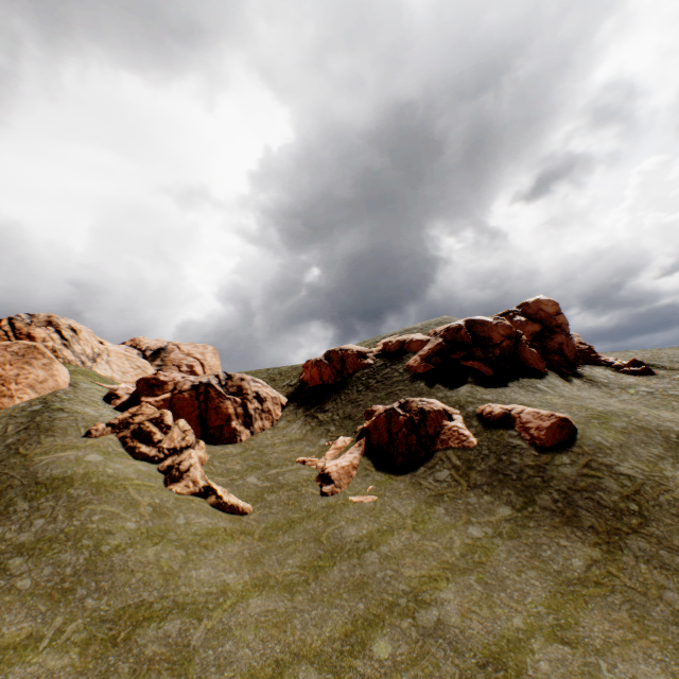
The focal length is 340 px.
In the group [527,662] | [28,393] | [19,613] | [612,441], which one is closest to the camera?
[527,662]

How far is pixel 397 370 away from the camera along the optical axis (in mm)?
30406

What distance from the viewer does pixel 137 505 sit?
14961 mm

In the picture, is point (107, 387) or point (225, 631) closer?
point (225, 631)

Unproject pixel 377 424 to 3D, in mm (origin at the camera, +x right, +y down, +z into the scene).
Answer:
(2598, 5892, 23422)

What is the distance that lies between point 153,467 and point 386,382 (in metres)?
18.3

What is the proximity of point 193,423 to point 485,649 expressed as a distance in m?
22.9

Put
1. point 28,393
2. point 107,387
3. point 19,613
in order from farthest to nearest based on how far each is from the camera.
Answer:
point 107,387
point 28,393
point 19,613

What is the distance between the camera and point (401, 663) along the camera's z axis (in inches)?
384

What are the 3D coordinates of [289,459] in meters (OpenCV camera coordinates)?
(-3.44, 8.22, 23.17)

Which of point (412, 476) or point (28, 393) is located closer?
point (412, 476)

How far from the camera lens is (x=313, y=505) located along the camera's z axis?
17672 mm

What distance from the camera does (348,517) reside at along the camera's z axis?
16.6 metres

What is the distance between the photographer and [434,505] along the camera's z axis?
54.9ft

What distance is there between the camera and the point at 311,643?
1045cm

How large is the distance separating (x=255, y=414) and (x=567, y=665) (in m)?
23.9

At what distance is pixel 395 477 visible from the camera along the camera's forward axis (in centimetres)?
1938

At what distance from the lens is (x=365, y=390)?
30.0 meters

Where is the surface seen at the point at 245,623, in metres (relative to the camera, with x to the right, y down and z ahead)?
(-3.02, 9.12, 10.91)

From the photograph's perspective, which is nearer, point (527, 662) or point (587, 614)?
point (527, 662)

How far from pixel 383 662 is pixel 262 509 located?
30.3ft

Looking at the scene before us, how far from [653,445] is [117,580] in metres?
24.9

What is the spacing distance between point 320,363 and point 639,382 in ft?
96.2
